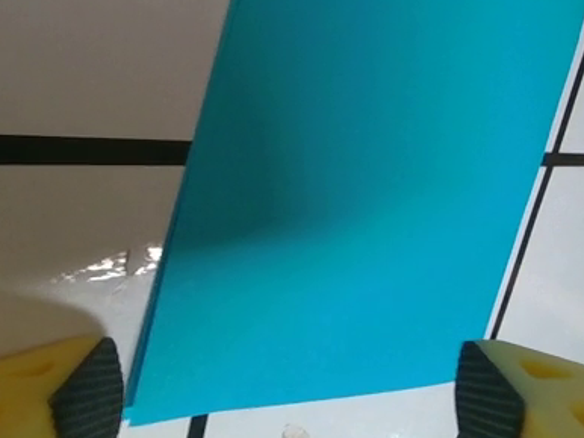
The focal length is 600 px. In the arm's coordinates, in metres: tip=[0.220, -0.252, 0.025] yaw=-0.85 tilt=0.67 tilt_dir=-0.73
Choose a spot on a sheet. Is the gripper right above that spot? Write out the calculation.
Sheet: at (389, 114)
Going straight down, the gripper lands at: (229, 312)
Offset right in the picture ≈ 0.038 m
Offset up in the picture ≈ 0.029 m
Picture right, in the arm's axes = (cos(yaw), sin(yaw)) = (cos(-0.85), sin(-0.85)) = (0.660, -0.751)
Picture up, in the arm's axes = (-sin(yaw), cos(yaw)) = (0.751, 0.660)
Move = offset right × picture right + offset up × picture up = 0.038 × (0.660, -0.751) + 0.029 × (0.751, 0.660) = (0.047, -0.009) m
Target = tip + move = (0.220, -0.252) + (0.047, -0.009) = (0.267, -0.261) m
Distance to move = √(0.047² + (-0.009)²) = 0.048 m
Lined up (within 0.02 m)? 0.048 ≥ 0.02, so no
